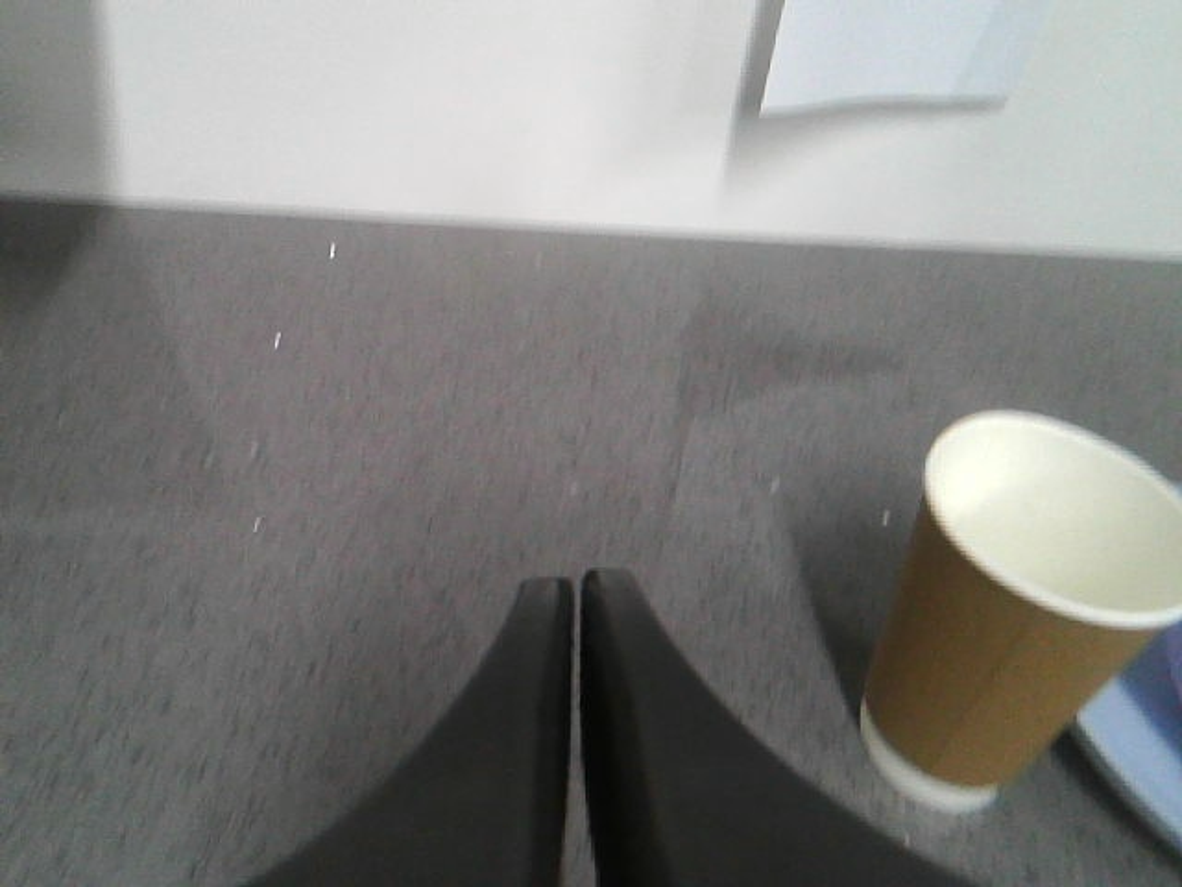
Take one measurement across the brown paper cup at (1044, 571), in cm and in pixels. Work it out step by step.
Actual size ≈ 14.6 cm
Edge pixels: (981, 804), (1083, 431)
Size in the image = √((1083 - 981)² + (804 - 431)²) = 387 px
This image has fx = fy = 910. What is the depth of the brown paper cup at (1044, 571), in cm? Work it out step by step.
Distance from the camera = focal length × actual size / size in the image = 910 × 14.6 / 387 = 34.3 cm
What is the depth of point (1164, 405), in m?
0.576
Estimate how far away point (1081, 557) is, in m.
0.338
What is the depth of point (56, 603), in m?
0.384
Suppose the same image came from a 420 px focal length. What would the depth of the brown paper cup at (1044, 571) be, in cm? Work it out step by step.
Distance from the camera = focal length × actual size / size in the image = 420 × 14.6 / 387 = 15.8 cm
